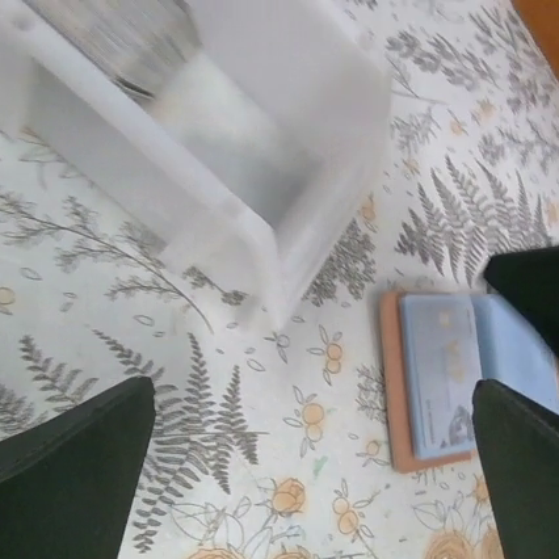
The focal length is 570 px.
At its longest, the greyish VIP credit card measures roughly 9 cm.
